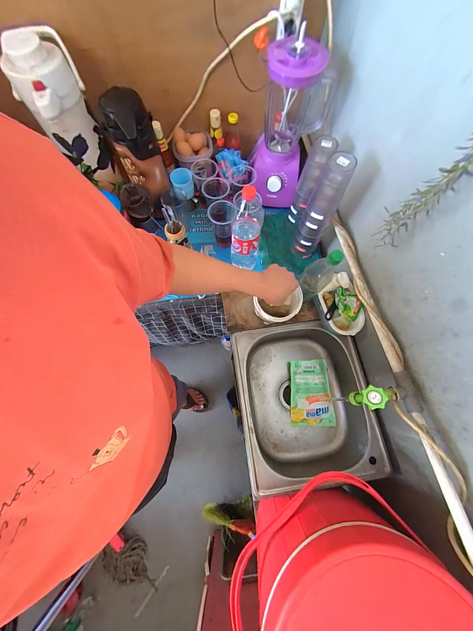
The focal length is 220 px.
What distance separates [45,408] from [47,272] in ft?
0.324

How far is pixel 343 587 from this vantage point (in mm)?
367

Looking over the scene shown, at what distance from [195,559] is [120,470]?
1.349m

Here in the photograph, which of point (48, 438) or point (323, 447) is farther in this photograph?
point (323, 447)

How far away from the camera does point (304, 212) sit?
66.7 centimetres

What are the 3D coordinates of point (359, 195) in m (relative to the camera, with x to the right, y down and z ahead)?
(0.340, -0.332, 0.613)

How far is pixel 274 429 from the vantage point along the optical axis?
792 mm

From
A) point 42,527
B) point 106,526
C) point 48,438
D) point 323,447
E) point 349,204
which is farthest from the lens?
point 323,447

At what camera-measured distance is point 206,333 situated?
99.9 cm

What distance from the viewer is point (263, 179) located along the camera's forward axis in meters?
0.754

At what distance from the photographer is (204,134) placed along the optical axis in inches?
30.61

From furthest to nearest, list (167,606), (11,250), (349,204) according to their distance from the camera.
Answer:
(167,606) > (349,204) > (11,250)

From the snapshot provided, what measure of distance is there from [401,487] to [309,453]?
10.92 inches

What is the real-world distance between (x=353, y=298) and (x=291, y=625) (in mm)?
668

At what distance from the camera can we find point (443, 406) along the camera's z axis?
476mm

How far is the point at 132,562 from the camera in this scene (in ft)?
3.585

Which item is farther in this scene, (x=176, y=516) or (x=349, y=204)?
(x=176, y=516)

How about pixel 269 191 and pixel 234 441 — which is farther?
pixel 234 441

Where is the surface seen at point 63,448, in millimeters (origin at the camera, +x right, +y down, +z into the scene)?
(-139, 107, 180)

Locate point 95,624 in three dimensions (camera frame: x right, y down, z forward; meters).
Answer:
(-0.657, 1.436, 1.035)

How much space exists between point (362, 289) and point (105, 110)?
0.793 meters

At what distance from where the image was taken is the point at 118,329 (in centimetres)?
20.4

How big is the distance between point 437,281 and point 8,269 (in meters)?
0.622
